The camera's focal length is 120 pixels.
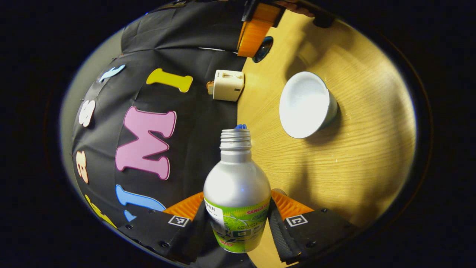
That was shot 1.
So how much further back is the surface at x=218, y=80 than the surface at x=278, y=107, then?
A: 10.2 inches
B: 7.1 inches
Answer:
A
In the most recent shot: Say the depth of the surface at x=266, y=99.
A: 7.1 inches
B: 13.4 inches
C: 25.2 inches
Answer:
B
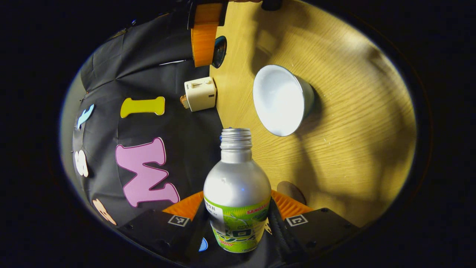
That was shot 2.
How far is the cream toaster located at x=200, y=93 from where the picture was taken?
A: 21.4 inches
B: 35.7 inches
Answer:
A
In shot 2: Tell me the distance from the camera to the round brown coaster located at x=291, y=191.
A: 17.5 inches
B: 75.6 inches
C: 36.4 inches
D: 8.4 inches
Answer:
D
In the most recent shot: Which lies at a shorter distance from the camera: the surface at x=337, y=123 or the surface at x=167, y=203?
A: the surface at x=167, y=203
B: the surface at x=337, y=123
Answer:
B
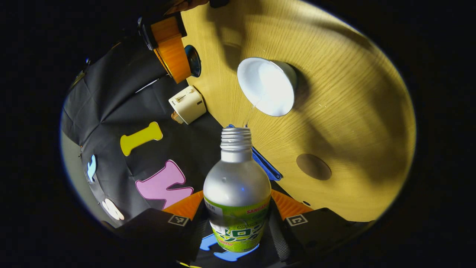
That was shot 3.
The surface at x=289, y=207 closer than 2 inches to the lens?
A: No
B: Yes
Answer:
A
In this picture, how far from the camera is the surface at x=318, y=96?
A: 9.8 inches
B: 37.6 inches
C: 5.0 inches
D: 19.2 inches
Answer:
C
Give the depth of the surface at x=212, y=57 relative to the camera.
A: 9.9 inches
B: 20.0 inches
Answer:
A
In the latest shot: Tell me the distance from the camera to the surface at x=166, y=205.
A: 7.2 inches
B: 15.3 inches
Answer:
B
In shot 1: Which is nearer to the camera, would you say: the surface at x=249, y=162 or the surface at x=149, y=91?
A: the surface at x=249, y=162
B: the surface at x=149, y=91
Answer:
A
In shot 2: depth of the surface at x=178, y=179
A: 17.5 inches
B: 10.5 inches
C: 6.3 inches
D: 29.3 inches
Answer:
A
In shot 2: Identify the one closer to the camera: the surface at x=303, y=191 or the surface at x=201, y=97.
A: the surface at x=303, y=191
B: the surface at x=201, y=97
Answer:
A
